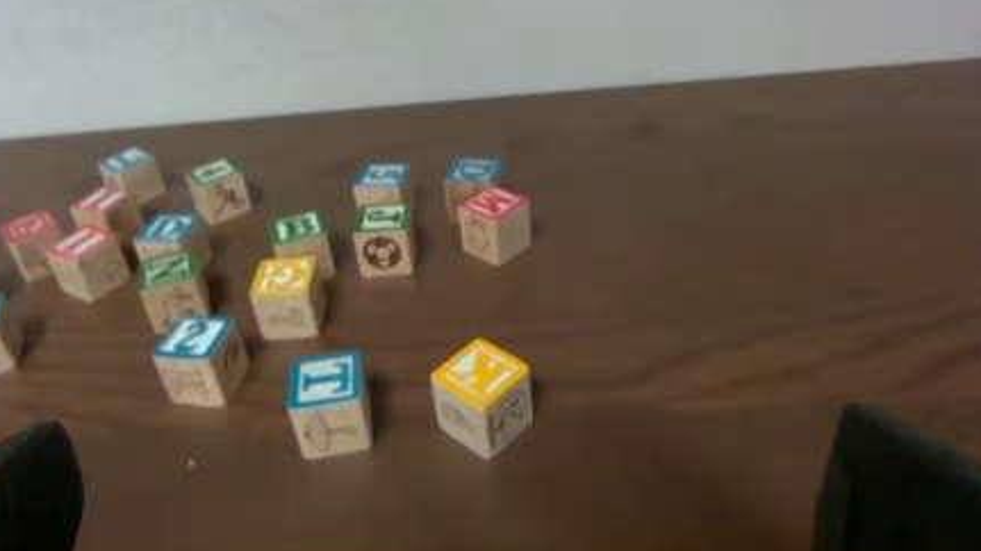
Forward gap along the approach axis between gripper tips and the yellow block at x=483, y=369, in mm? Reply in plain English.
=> Along the gripper's pointing direction, the yellow block at x=483, y=369 lies ahead of the fingertips by 176 mm.
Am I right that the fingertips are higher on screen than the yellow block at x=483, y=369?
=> No.
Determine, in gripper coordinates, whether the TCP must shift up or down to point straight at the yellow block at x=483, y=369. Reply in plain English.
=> In the gripper's frame, the vertical direction toward the yellow block at x=483, y=369 is down.
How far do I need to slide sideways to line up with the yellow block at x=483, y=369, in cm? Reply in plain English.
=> In the left-right direction, the yellow block at x=483, y=369 is displaced from the claw by 1.7 cm right.
